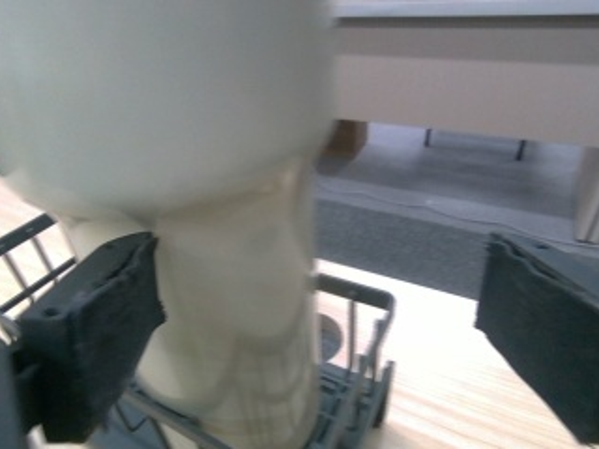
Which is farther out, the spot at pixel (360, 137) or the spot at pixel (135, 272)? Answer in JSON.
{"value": "spot at pixel (360, 137)"}
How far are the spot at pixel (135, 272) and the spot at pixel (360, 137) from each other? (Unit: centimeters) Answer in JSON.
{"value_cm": 204.0}
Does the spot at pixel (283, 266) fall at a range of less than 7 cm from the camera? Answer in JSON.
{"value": false}
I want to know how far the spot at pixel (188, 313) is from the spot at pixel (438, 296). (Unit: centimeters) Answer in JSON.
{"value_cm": 25.6}
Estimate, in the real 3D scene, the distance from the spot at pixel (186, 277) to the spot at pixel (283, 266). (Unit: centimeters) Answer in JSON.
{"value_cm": 3.0}
